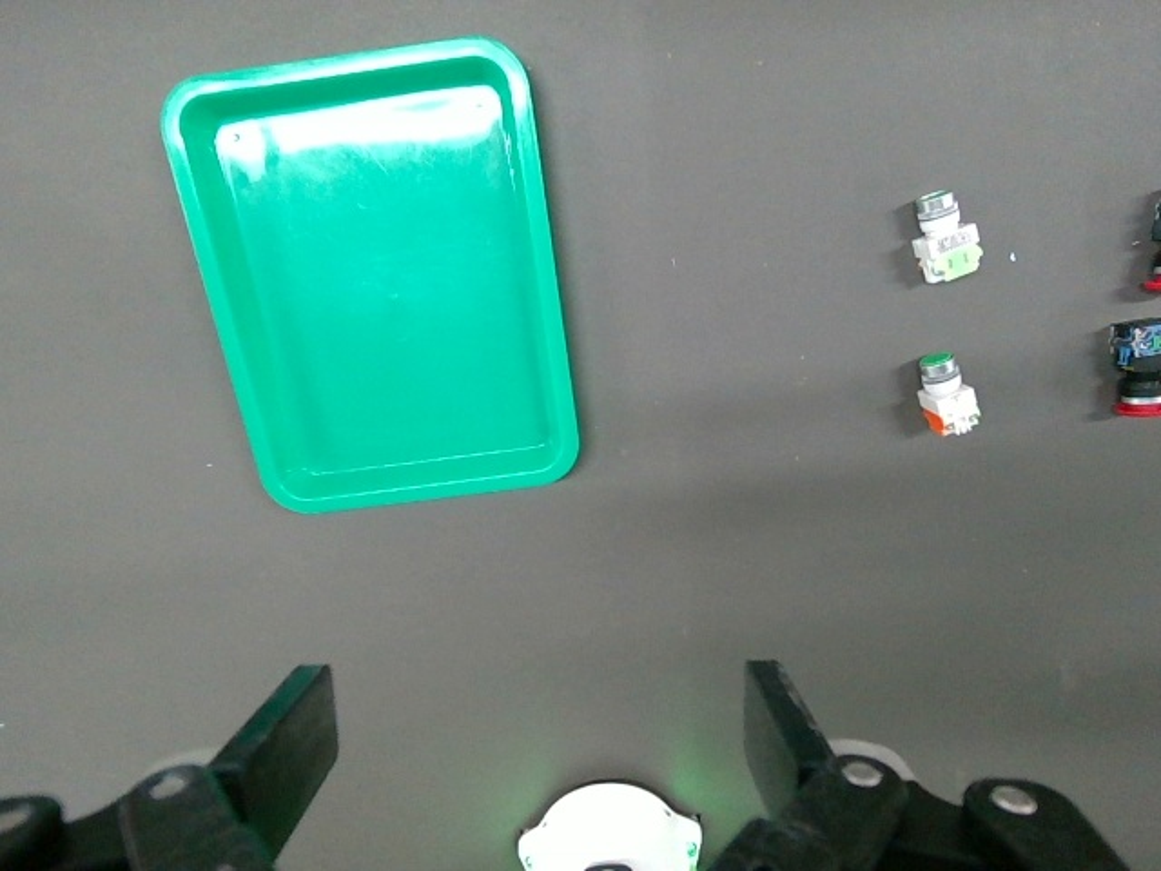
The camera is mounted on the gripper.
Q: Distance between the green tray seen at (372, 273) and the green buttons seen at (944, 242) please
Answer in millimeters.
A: Looks like 434 millimeters.
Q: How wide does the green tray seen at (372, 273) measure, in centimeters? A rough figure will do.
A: About 26 centimeters across.
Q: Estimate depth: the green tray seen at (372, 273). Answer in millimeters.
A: Roughly 550 millimeters.
